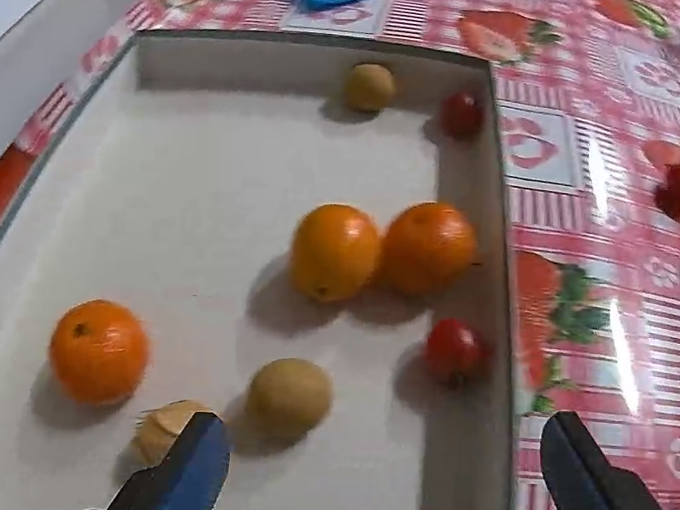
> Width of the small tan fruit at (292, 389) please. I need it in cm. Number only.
2.6
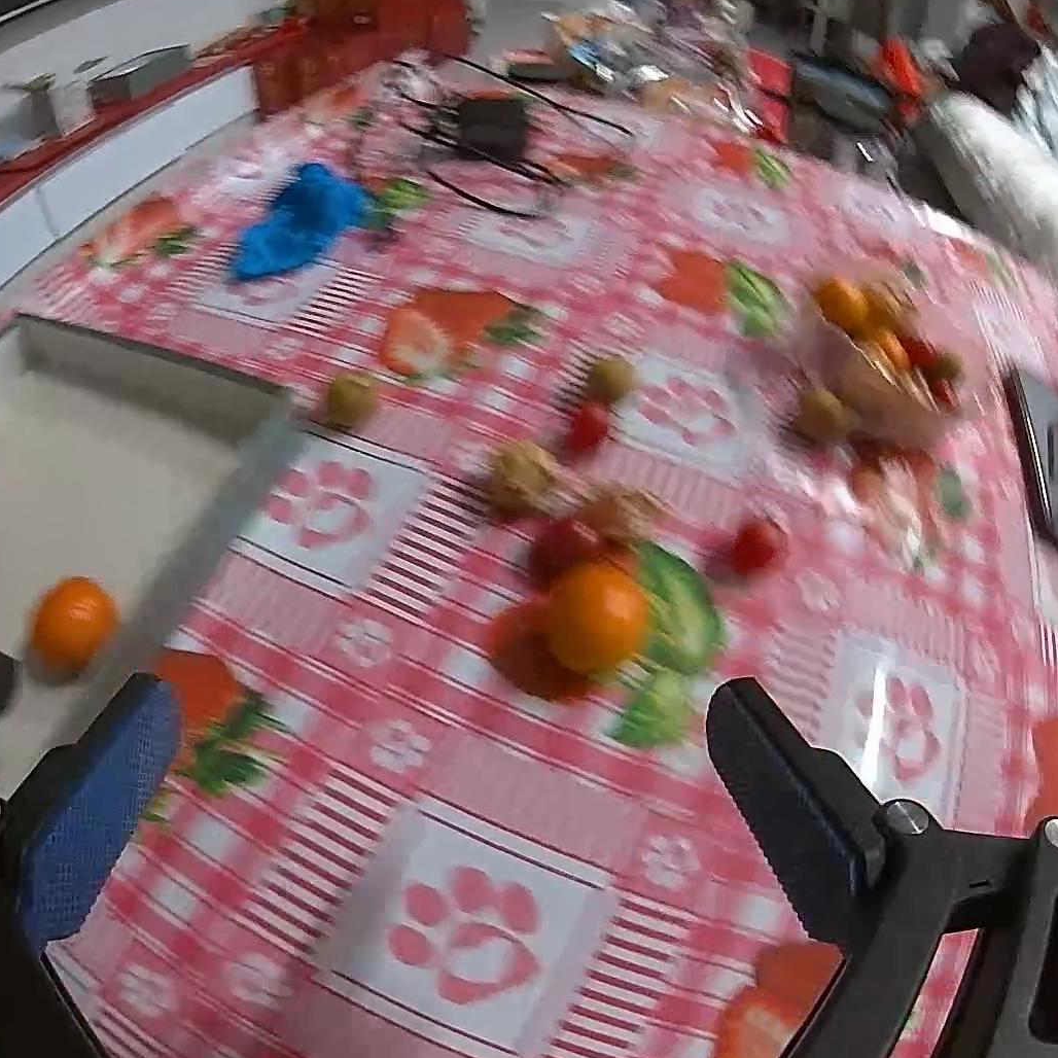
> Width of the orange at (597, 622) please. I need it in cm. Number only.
3.4
